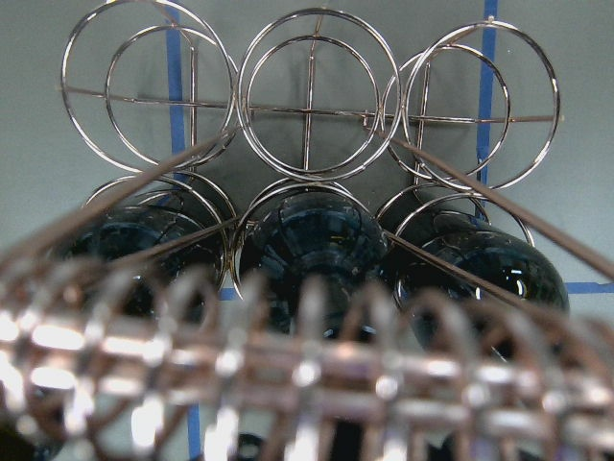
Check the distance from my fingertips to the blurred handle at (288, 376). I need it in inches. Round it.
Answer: approx. 4 in
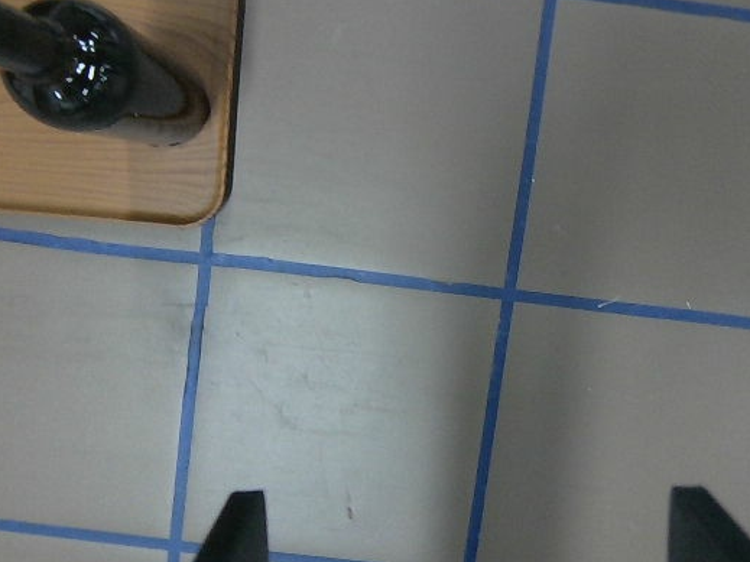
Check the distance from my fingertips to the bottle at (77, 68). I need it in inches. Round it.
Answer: approx. 12 in
